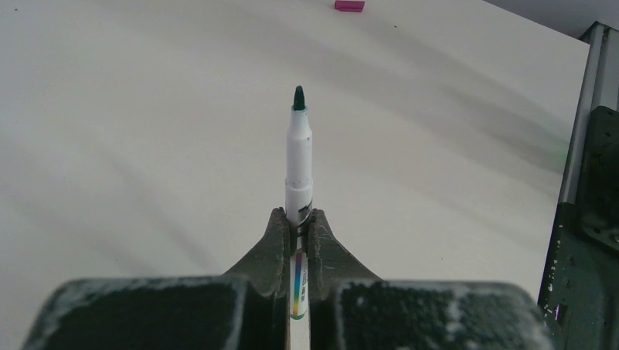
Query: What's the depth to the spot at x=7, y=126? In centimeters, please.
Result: Looks like 29.9 centimeters.
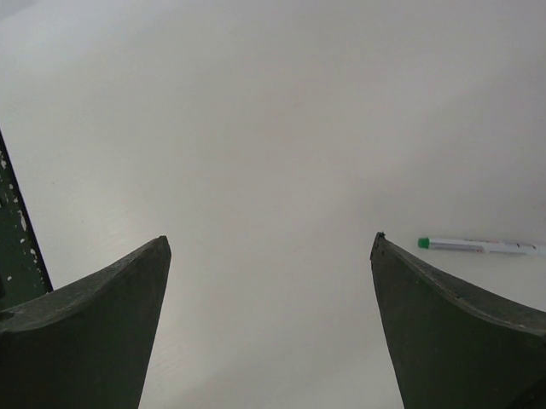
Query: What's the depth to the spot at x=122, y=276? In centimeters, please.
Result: Looks like 10.2 centimeters.
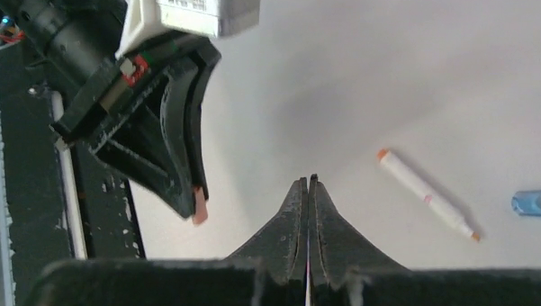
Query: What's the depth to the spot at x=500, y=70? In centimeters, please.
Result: Looks like 35.7 centimeters.
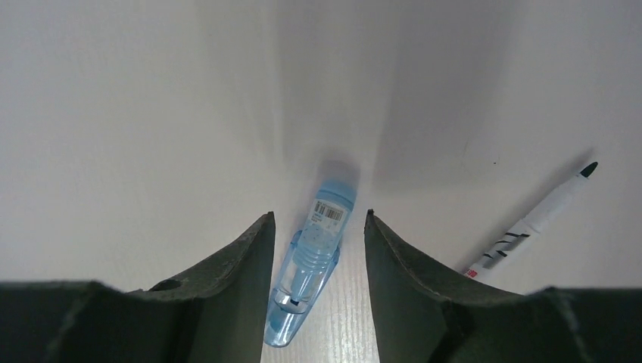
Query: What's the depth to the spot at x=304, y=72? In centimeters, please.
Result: Looks like 14.5 centimeters.
